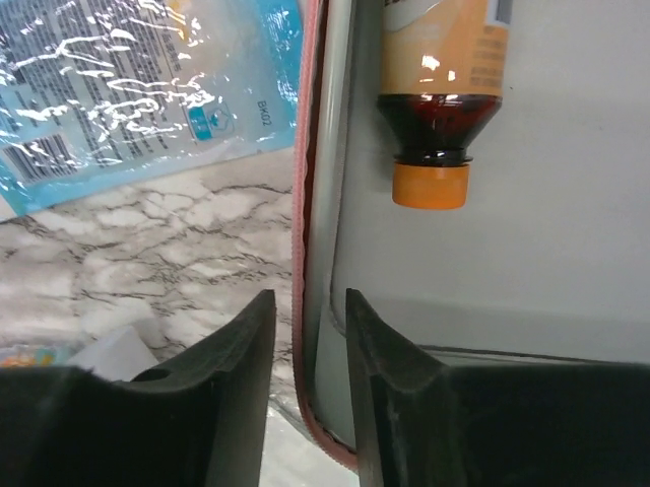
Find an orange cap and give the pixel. [431, 188]
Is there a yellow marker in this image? nope
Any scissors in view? nope
